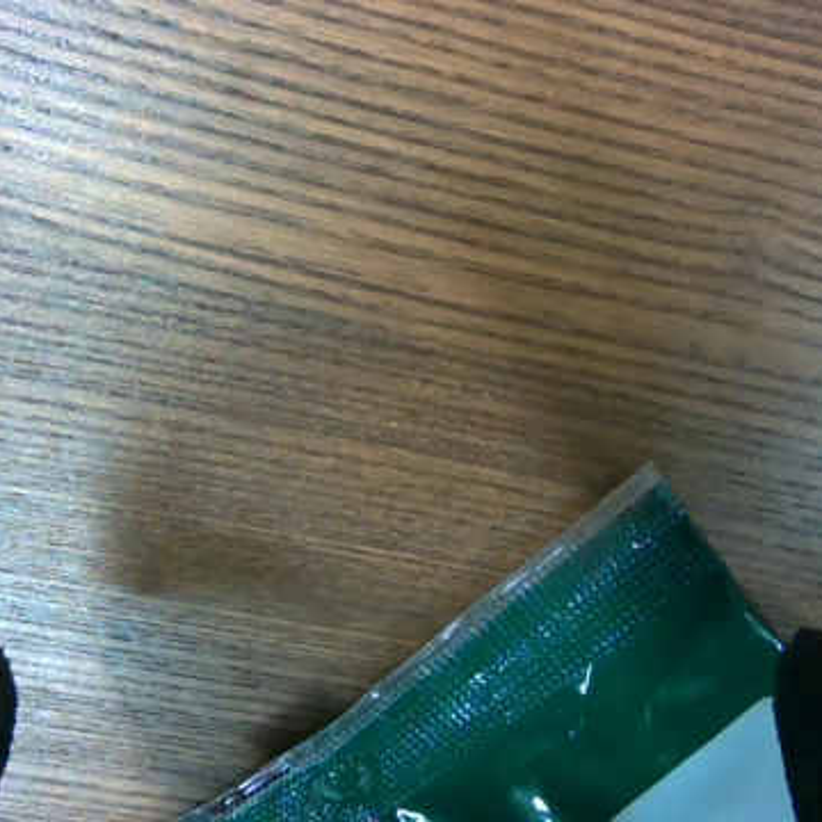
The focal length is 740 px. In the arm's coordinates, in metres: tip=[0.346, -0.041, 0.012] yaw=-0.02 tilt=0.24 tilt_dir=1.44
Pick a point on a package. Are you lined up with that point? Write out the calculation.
Package: pixel (546, 718)
Where the gripper would land: (389, 589)
Offset right in the picture ~ 0.025 m
Offset up in the picture ~ -0.020 m
Picture right, in the arm's axes = (cos(yaw), sin(yaw)) = (cos(-0.02), sin(-0.02)) = (1.000, -0.020)
Picture up, in the arm's axes = (-sin(yaw), cos(yaw)) = (0.020, 1.000)
Move = offset right * picture right + offset up * picture up = 0.025 * (1.000, -0.020) + (-0.020) * (0.020, 1.000) = (0.025, -0.021) m
New position = tip + move = (0.346, -0.041) + (0.025, -0.021) = (0.371, -0.062) m
Length of the move = sqrt(0.025**2 + (-0.021)**2) = 0.033 m
Lined up (within 0.02 m)? 0.033 >= 0.02, so no
